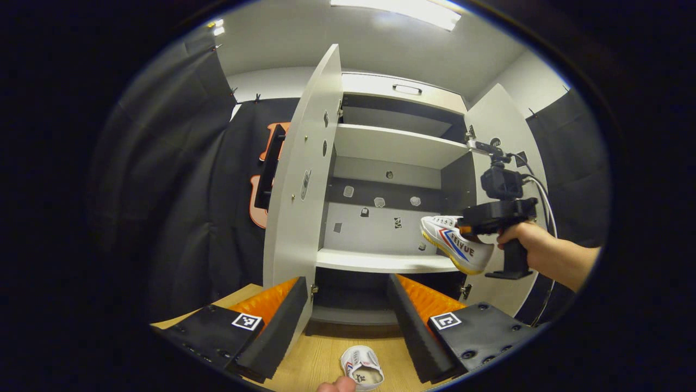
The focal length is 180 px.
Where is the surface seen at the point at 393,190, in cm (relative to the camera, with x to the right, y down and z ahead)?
(20.3, -4.6, 73.7)

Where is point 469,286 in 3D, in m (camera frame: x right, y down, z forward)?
(0.383, 0.305, 0.377)

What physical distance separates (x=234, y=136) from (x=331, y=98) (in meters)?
0.935

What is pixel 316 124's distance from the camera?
0.298m

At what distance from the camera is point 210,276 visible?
70.5 centimetres

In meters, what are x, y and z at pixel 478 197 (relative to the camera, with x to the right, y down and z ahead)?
(0.434, -0.008, 0.456)

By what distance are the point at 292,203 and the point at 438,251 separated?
716 mm

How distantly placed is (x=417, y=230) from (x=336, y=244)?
367 millimetres

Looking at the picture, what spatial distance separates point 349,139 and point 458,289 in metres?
0.747

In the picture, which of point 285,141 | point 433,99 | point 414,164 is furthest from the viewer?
point 414,164

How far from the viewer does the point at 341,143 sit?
67.2 centimetres

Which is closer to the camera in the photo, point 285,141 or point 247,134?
point 285,141

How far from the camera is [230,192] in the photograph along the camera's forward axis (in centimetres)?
90.9

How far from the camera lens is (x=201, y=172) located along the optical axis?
73.9 cm

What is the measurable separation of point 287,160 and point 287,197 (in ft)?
0.172

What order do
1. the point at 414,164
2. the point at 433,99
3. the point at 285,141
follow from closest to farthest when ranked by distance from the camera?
the point at 285,141 < the point at 433,99 < the point at 414,164

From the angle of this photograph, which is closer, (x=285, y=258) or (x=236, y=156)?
(x=285, y=258)

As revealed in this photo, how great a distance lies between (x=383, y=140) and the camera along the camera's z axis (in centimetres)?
60.4

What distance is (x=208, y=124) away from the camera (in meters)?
0.718

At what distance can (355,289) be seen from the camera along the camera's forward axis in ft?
2.145

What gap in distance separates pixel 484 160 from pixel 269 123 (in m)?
1.241

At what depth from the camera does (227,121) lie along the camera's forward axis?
0.907 m

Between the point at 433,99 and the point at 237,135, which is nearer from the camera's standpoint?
the point at 433,99
